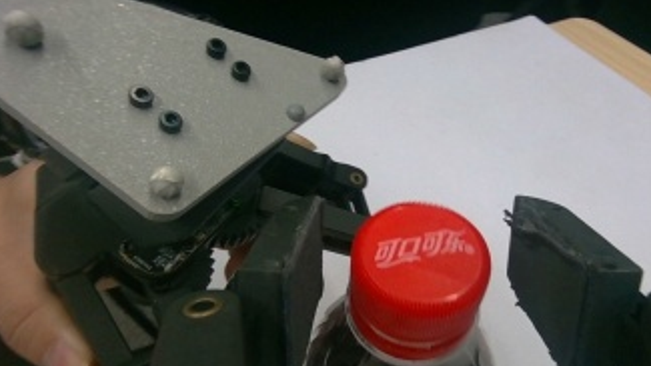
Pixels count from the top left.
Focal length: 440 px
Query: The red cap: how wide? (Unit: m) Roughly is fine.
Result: That'd be about 0.03 meters.
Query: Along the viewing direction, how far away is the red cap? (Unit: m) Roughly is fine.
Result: I'd estimate 0.10 meters.
